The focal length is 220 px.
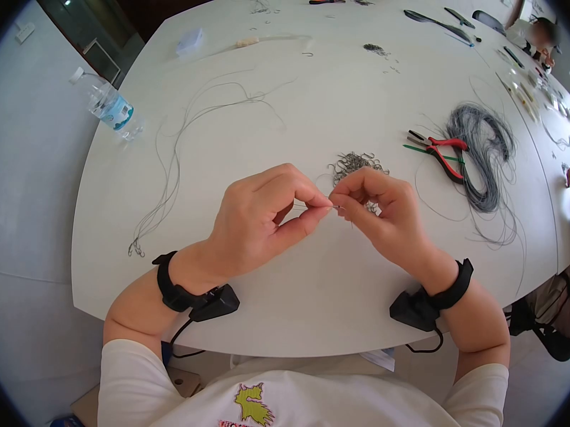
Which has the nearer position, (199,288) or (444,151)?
(199,288)

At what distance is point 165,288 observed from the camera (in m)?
0.197

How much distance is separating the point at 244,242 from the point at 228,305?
4.54 inches

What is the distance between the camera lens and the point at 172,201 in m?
0.315

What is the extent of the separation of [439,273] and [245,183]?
0.684ft

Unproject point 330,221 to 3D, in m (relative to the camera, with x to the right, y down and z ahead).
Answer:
(0.061, 0.010, 0.292)

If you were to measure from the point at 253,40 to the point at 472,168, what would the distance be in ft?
1.738

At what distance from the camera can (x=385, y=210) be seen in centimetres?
19.0

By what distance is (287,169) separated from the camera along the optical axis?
170 mm

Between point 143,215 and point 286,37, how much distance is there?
0.475m

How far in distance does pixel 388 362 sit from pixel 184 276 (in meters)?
0.396

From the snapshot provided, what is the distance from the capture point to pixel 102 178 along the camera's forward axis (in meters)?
0.358

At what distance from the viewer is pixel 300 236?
184mm

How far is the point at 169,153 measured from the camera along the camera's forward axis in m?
0.337

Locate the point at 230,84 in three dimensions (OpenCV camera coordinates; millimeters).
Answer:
(-104, -243, 352)

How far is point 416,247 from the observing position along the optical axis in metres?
0.179

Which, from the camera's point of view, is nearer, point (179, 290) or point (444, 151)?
point (179, 290)

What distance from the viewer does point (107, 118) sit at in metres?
0.265

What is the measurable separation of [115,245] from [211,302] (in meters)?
0.242

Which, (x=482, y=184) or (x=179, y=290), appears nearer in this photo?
(x=179, y=290)

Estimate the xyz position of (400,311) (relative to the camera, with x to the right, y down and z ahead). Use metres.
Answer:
(0.133, 0.113, 0.209)
